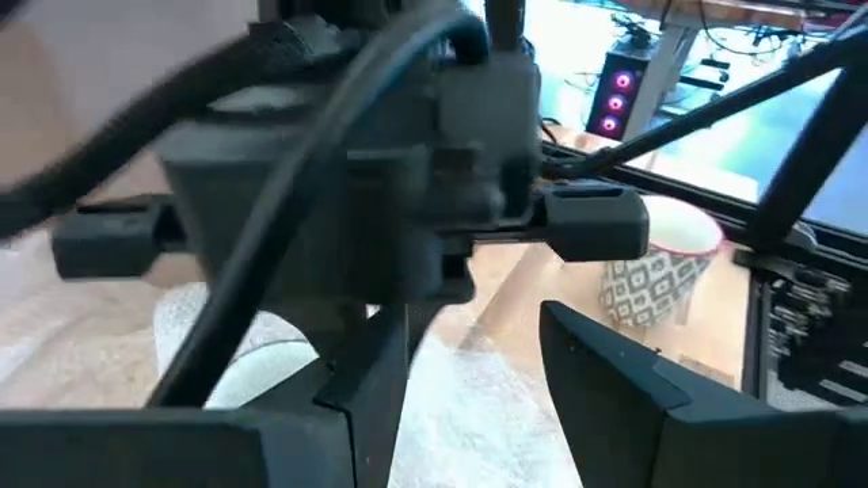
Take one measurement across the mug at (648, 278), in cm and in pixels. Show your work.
True size ≈ 12.6 cm
Edge pixels: (623, 324), (691, 205)
Apparent size = √((691 − 623)² + (324 − 205)²) = 137 px
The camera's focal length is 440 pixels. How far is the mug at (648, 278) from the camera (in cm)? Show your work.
Depth = focal length × true size ÷ apparent size = 440 × 12.6 ÷ 137 = 40.5 cm
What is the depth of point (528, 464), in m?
0.323
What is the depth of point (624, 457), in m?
0.069
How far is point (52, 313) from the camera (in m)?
0.400
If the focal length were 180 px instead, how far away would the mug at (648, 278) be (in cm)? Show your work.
Depth = focal length × true size ÷ apparent size = 180 × 12.6 ÷ 137 = 16.6 cm
